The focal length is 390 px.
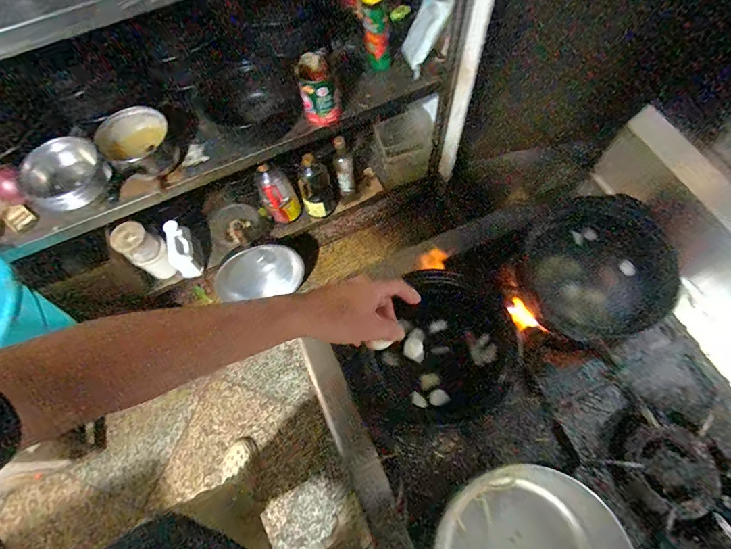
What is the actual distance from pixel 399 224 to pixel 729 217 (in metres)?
1.036

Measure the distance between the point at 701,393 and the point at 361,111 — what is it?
1.013 metres

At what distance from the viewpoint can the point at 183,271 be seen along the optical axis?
1313mm

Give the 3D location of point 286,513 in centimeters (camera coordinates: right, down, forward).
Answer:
(-25.6, 76.9, 125.1)

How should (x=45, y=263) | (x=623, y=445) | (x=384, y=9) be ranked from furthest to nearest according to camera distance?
(x=45, y=263) > (x=384, y=9) > (x=623, y=445)

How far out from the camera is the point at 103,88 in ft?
3.299

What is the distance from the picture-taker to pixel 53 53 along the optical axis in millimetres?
876

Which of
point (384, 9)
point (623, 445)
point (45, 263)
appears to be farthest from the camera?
point (45, 263)

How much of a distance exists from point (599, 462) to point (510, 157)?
38.98 inches

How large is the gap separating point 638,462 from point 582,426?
92mm

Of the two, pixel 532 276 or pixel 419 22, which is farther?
pixel 419 22

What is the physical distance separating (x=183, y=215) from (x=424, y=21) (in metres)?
0.928

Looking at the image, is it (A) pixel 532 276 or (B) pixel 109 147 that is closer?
(A) pixel 532 276

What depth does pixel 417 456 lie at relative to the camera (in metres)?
0.598

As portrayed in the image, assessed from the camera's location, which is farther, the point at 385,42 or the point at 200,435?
the point at 200,435

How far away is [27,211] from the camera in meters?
1.013

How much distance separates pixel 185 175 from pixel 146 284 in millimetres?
460

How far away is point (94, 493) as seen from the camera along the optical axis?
131.0cm

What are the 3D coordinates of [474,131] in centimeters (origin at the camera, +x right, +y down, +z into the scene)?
(35.9, -47.0, 127.7)

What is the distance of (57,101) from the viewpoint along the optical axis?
1003mm

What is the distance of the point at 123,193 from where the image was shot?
0.968m

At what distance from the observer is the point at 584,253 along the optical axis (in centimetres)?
65.5

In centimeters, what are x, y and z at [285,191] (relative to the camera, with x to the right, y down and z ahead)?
(-26.7, -27.6, 129.5)
